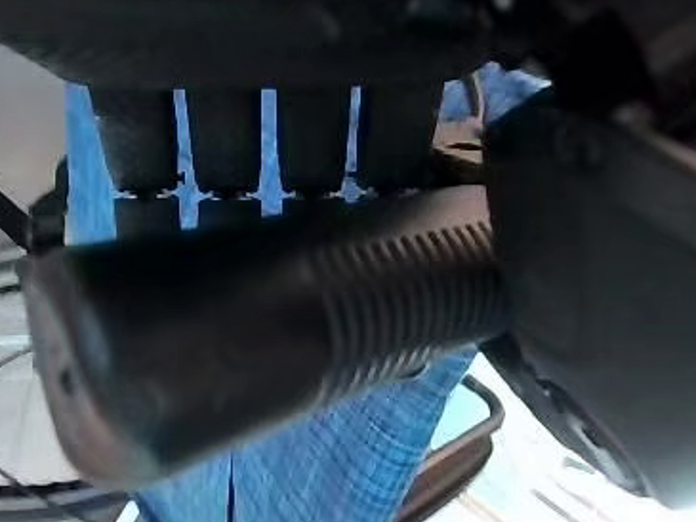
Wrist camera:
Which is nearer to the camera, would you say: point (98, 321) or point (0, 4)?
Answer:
point (0, 4)
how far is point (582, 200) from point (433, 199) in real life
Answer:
35 millimetres
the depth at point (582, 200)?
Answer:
69 millimetres
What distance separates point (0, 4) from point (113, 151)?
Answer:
63 millimetres
